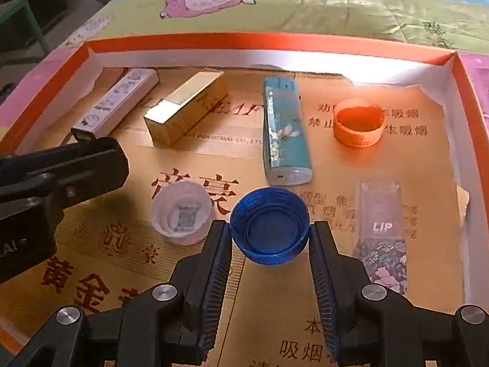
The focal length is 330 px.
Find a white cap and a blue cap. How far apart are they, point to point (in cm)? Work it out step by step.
White cap: at (180, 215), depth ≈ 14.8 cm
Blue cap: at (269, 225), depth ≈ 12.5 cm
Offset across the image ≈ 4.2 cm
Depth offset = 14.8 - 12.5 = 2.3 cm
Straight-line distance = √(offset across the image² + depth offset²) = √(4.2² + 2.3²) = 4.8 cm
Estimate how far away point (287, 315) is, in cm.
12.5
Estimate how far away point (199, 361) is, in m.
0.07
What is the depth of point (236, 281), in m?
0.14
